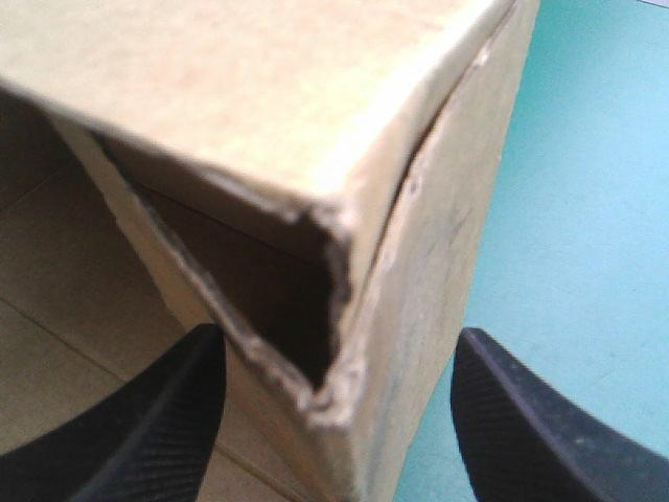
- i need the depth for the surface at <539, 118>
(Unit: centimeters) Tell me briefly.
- It's about 33.8 cm away.
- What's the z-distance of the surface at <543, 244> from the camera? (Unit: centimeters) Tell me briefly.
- Roughly 28.2 cm.
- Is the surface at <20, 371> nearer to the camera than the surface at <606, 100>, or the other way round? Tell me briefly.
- I'd say the surface at <20, 371>.
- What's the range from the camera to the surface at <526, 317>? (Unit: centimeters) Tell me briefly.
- It's roughly 25.7 cm from the lens.
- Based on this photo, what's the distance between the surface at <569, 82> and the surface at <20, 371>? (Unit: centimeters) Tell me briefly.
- approx 36.8 cm
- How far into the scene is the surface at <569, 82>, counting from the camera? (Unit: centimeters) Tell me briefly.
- 35.5 cm.
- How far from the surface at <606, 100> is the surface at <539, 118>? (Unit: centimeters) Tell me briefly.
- It's about 4.7 cm.
